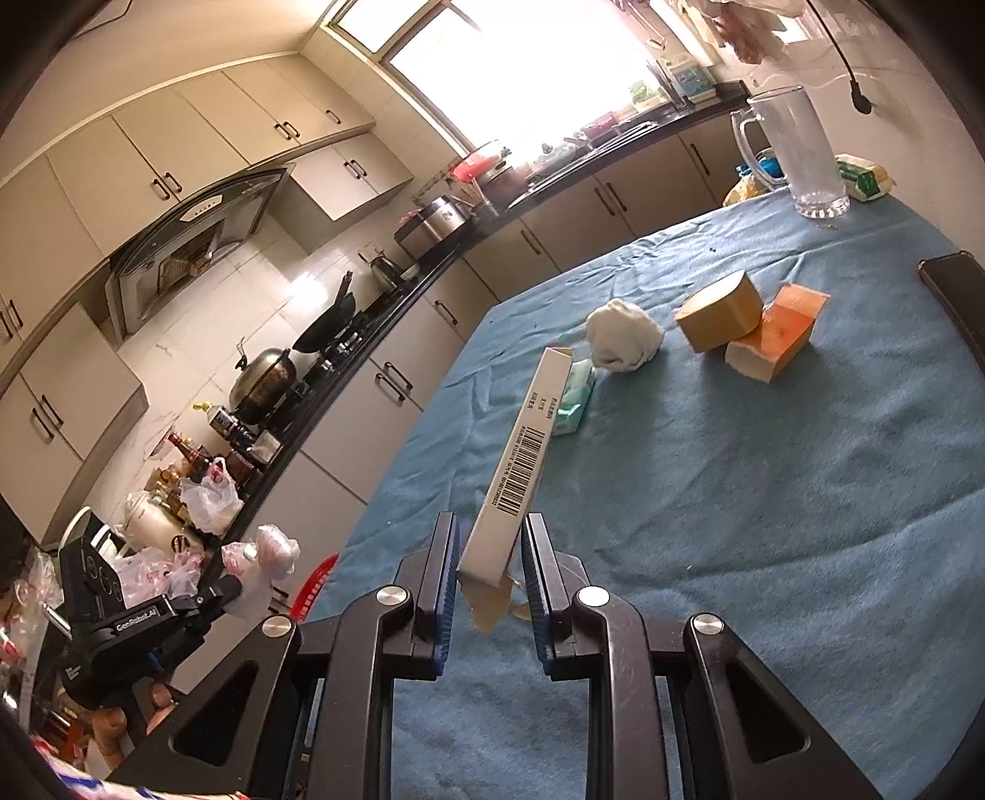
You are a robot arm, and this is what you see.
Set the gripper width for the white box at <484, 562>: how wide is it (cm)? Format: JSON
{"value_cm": 1.5}
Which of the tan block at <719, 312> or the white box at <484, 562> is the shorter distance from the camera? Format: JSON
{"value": "white box"}
